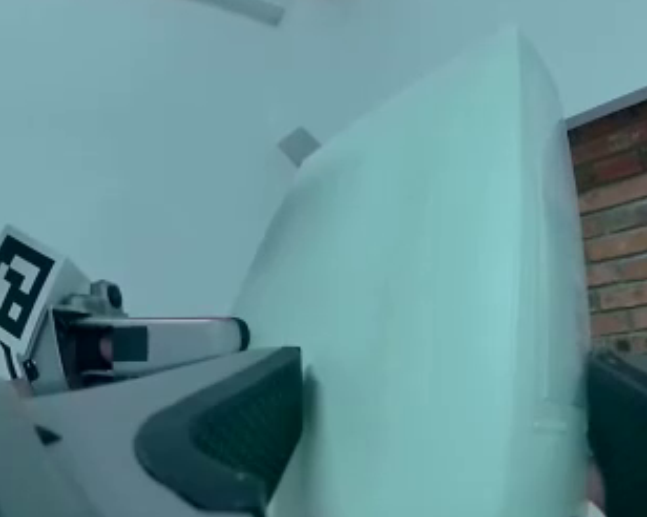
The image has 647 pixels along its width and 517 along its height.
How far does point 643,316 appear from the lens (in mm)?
462

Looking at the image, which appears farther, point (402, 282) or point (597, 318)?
point (597, 318)

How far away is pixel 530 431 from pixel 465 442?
0.52 inches

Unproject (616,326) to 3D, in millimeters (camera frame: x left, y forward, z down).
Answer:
(-628, 516, 188)

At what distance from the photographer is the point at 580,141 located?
524 millimetres

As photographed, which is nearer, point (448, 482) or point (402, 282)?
point (448, 482)

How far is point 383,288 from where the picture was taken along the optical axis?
0.096 meters

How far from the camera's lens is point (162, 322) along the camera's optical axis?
182mm

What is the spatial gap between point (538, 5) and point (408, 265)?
76.1 centimetres

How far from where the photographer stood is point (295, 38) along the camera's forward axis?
925 mm

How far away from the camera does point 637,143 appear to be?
1.372ft

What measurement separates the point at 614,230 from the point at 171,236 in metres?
1.025

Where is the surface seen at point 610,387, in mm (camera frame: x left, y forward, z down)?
(-62, 52, 34)

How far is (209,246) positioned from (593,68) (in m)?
0.950

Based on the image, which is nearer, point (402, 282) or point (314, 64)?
point (402, 282)

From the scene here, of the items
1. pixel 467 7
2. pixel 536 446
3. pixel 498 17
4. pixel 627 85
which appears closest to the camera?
pixel 536 446

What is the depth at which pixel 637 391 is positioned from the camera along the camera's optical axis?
0.043m

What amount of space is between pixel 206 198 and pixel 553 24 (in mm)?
919

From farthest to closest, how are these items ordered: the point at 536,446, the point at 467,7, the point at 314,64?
the point at 314,64 → the point at 467,7 → the point at 536,446

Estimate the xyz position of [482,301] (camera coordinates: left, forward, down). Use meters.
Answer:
(-0.034, 0.065, 0.011)

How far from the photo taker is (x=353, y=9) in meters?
0.934

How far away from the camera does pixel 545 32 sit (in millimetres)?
440
